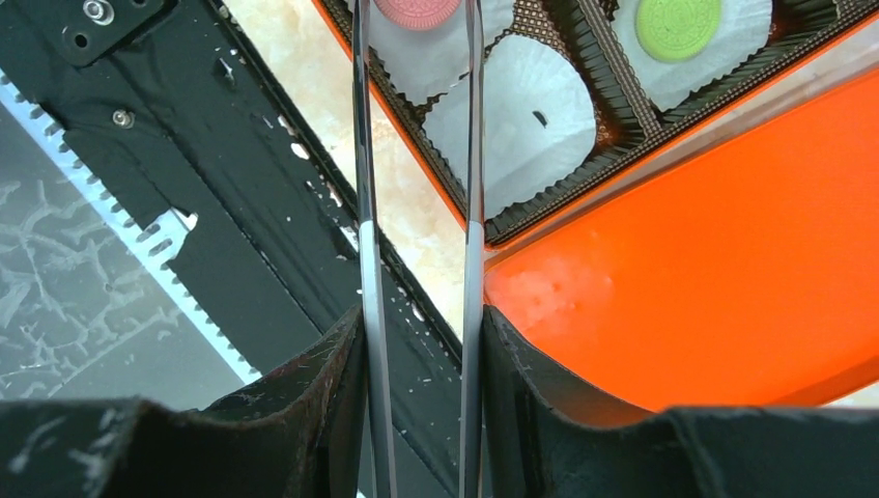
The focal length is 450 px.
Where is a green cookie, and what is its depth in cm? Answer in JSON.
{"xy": [676, 23], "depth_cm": 24.3}
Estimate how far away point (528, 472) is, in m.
0.070
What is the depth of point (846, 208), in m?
0.288
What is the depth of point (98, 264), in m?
0.276
